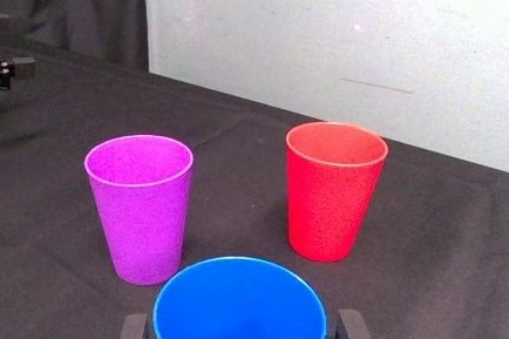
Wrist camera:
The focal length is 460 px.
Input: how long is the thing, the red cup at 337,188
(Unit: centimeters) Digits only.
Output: 9.6
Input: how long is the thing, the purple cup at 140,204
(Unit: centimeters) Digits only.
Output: 9.6
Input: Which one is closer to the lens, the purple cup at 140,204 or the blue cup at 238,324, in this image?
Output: blue cup
